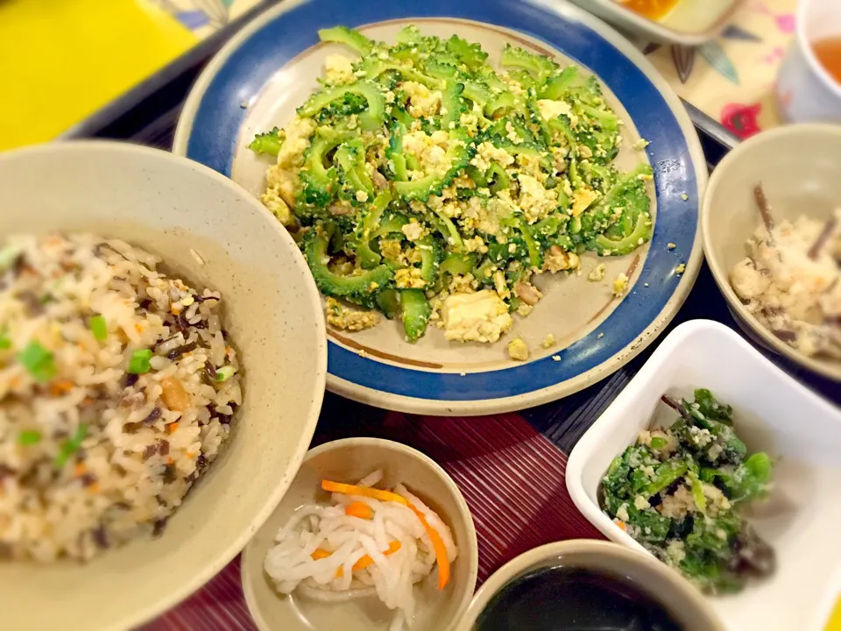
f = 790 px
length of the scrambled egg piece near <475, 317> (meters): 0.03
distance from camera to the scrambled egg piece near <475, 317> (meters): 0.32
